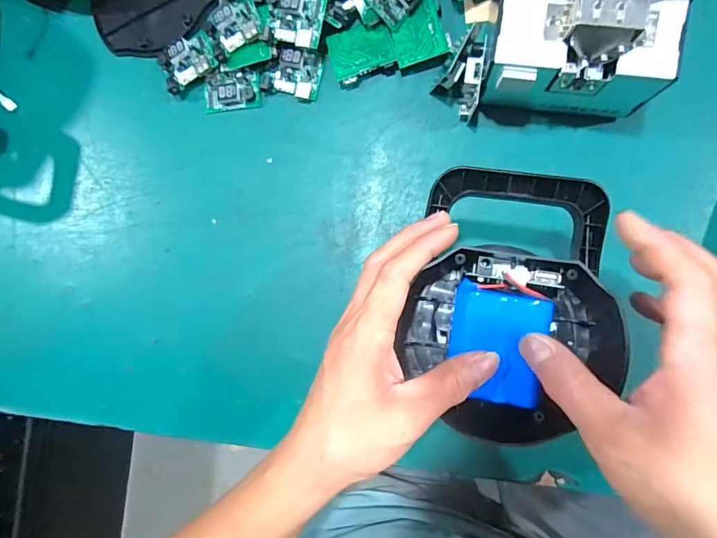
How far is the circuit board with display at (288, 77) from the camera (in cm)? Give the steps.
Edges: (264, 68), (320, 81)
True size: about 5.3 cm
Apparent size = sqrt((320 - 264)^2 + (81 - 68)^2) = 57 px
Focal length: about 430 px
Depth = focal length * true size / apparent size = 430 * 5.3 / 57 = 40.0 cm
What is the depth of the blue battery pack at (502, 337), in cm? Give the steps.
Edges: (506, 291), (487, 401)
True size: about 6.9 cm
Apparent size = sqrt((506 - 487)^2 + (401 - 291)^2) = 112 px
Depth = focal length * true size / apparent size = 430 * 6.9 / 112 = 26.5 cm
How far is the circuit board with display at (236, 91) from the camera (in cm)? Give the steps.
Edges: (204, 92), (260, 92)
True size: about 5.3 cm
Apparent size = 260 - 204 = 56 px
Depth = focal length * true size / apparent size = 430 * 5.3 / 56 = 40.7 cm
